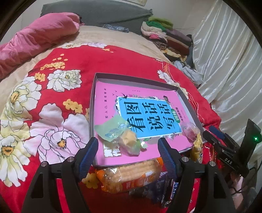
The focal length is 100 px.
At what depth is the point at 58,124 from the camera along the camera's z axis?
6.64 inches

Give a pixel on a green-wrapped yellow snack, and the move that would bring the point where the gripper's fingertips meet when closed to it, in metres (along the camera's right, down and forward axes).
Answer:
(121, 137), offset (-0.013, 0.007, 0.031)

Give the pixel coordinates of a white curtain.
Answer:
[229, 65]

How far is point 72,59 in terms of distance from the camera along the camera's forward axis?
11.61 inches

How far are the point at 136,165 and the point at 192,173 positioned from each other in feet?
0.295

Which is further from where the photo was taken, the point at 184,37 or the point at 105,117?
the point at 184,37

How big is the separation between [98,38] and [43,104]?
0.710m

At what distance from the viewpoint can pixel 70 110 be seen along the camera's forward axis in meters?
0.168

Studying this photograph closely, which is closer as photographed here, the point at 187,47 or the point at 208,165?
the point at 208,165

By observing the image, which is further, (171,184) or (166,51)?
(166,51)

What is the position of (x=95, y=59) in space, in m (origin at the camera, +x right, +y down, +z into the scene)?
(-0.129, -0.203, 0.340)

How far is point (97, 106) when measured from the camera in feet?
0.705

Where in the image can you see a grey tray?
(91,106)

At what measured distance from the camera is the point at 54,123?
164 mm

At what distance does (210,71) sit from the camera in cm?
108.7

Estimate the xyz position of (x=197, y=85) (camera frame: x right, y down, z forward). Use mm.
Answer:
(1008, -399, 1205)

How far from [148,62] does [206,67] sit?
4.712 ft

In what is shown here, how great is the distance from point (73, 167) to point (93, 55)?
0.416 metres

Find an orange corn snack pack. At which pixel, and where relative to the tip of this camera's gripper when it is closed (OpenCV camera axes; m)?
(129, 175), offset (0.001, 0.050, -0.014)

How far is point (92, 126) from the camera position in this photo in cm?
17.4

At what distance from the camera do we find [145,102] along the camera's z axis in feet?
0.893
